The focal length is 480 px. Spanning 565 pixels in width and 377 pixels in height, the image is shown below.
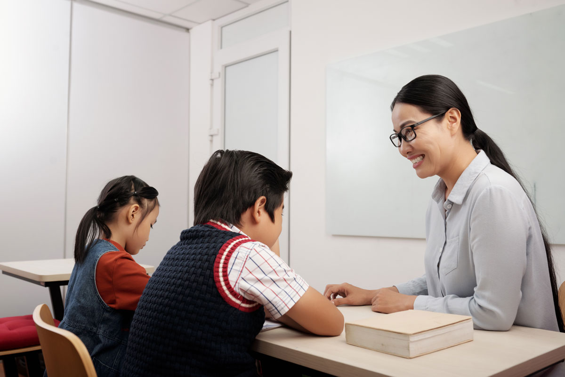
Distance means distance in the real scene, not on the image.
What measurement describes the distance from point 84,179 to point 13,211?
0.59 meters

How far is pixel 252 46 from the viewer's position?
4121 mm

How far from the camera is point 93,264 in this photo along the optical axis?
1529 millimetres

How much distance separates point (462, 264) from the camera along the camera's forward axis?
1.26 m

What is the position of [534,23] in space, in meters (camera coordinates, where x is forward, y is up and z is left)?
(2.43, 0.84, -1.28)

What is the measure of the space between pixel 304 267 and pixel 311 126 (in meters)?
1.07

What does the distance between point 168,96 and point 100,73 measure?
671mm

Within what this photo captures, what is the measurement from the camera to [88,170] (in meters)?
4.04

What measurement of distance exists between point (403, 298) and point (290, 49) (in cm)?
289

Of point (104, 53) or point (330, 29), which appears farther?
point (104, 53)

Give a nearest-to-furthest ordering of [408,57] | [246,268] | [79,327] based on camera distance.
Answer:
1. [246,268]
2. [79,327]
3. [408,57]

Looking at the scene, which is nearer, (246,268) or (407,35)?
(246,268)

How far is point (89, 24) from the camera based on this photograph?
409 centimetres

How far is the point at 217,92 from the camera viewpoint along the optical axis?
14.7 feet

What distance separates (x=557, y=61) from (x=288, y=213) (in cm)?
211

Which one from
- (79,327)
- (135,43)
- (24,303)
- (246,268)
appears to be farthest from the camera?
(135,43)

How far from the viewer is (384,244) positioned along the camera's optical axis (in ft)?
10.1

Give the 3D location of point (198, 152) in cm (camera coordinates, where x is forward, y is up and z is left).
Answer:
(462, 34, 81)

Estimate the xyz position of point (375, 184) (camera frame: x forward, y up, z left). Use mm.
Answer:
(3141, 25, -610)

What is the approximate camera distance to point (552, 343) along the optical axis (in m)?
1.03

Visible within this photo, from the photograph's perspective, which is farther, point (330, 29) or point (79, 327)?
point (330, 29)

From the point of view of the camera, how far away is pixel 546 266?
1.21 m

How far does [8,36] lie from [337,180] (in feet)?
8.93
